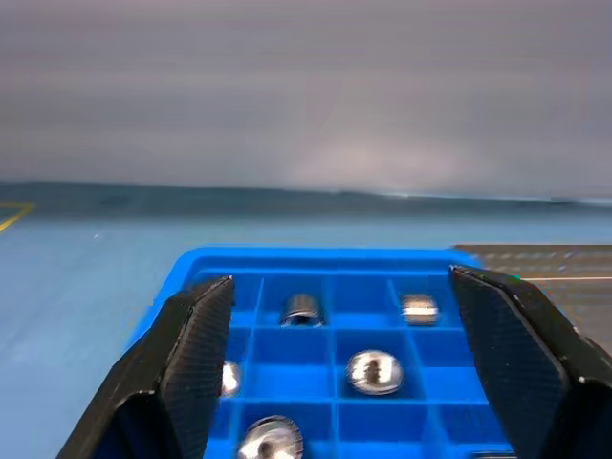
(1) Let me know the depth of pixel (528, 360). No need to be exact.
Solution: approximately 3 inches
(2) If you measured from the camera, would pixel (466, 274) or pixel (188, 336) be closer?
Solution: pixel (188, 336)
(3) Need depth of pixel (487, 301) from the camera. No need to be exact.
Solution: approximately 3 inches
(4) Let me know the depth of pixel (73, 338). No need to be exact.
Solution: approximately 12 inches
